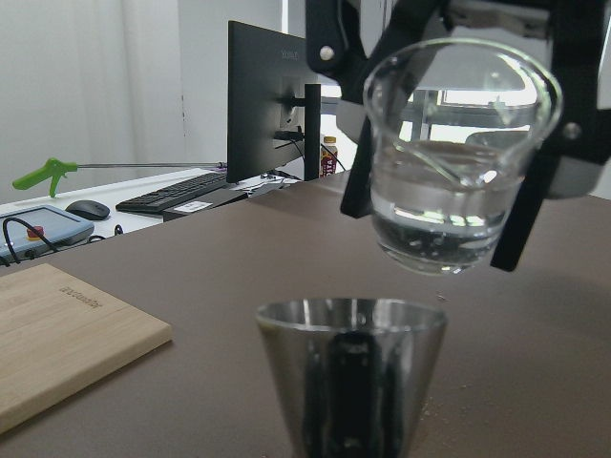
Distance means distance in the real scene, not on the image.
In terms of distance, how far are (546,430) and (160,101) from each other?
7.806 ft

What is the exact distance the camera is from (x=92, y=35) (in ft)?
7.87

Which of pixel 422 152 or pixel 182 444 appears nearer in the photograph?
pixel 422 152

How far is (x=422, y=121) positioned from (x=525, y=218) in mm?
49

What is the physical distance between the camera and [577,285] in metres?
0.59

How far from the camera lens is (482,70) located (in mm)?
116

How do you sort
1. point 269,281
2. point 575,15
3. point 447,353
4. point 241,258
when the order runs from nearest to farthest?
point 575,15 → point 447,353 → point 269,281 → point 241,258

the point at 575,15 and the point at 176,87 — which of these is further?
the point at 176,87

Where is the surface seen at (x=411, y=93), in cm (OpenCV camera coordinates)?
(2.9, -3.9, 12.3)

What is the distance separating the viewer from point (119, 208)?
1.15 metres

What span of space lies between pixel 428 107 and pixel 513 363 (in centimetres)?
37.6

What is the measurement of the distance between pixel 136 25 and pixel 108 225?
168.7 cm

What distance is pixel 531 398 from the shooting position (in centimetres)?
37.5

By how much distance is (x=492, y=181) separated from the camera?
0.398 feet

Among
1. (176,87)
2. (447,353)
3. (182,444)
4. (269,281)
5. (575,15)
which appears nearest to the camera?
(575,15)

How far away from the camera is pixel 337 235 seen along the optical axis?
745 millimetres

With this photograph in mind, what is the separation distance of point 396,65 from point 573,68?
0.05 metres

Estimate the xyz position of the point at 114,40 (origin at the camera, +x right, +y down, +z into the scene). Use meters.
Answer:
(-1.014, -1.010, 2.339)

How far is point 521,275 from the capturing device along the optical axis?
0.62 meters

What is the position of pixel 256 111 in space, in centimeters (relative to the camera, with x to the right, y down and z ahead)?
(-10.9, -26.4, 97.0)

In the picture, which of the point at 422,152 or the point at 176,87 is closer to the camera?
the point at 422,152

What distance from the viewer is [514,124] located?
0.12m

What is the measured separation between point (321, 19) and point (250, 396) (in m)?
0.30
